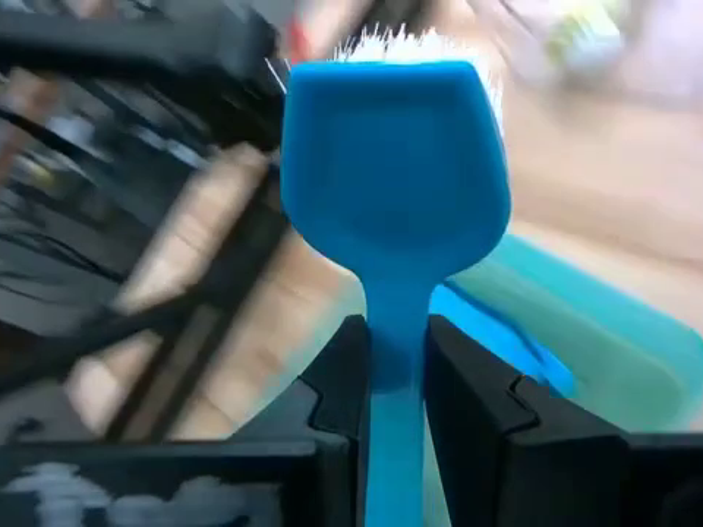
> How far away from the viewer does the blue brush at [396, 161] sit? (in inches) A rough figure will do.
3 in.
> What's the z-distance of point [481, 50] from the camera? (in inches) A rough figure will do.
16 in.
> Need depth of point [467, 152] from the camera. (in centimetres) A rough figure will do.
9 cm.
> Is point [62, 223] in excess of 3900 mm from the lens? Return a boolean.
False
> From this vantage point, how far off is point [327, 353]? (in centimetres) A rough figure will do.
8 cm.
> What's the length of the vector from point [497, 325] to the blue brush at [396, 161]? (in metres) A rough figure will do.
0.12 m.
